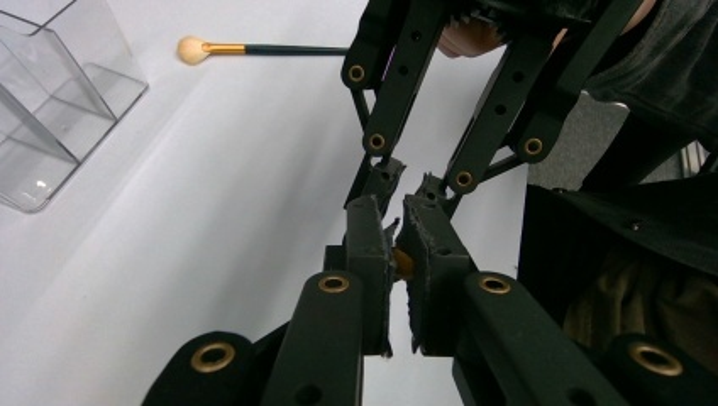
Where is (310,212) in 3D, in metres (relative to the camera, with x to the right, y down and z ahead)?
(-0.035, 0.006, 0.265)

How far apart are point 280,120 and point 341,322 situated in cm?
25.8

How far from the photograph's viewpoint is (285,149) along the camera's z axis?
285mm

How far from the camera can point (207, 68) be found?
31.0 cm

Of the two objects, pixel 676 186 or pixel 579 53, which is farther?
pixel 676 186

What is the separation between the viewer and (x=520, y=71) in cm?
11.5

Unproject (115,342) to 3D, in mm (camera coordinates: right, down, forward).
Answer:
(-141, 81, 211)

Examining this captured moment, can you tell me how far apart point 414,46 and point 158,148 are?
227mm

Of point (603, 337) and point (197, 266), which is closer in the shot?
point (197, 266)

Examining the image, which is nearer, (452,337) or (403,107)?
(452,337)

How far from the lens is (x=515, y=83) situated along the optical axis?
0.376 feet

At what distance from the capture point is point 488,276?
0.241 feet

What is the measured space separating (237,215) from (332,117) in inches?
4.43

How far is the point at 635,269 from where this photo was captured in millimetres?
353

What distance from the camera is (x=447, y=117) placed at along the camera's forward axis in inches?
12.68

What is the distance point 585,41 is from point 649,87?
223 mm

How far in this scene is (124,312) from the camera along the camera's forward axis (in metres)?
0.219

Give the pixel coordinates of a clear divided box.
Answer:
(51, 102)
